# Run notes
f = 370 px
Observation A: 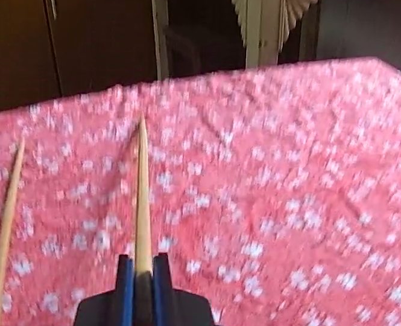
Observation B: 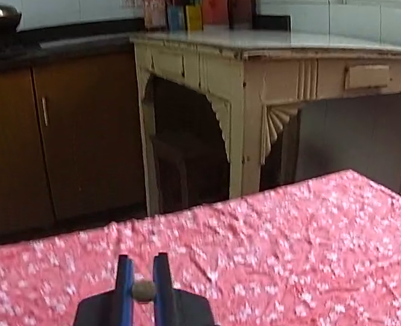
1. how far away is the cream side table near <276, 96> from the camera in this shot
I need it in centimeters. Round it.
76 centimeters.
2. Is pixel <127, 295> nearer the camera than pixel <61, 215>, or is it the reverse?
Pixel <127, 295>, I think.
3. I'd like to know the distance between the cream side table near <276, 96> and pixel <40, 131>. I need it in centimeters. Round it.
Looks like 95 centimeters.
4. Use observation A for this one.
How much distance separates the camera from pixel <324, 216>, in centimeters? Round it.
Depth: 25 centimeters.
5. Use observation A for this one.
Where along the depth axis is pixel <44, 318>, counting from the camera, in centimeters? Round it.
Somewhere near 18 centimeters.
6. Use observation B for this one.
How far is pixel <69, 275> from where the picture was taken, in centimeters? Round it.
Close to 35 centimeters.
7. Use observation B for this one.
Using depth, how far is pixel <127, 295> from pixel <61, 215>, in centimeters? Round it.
Around 151 centimeters, point to point.
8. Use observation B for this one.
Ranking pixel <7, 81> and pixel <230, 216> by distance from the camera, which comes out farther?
Pixel <7, 81> is the more distant one.
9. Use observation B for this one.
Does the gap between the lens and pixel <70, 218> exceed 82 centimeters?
yes
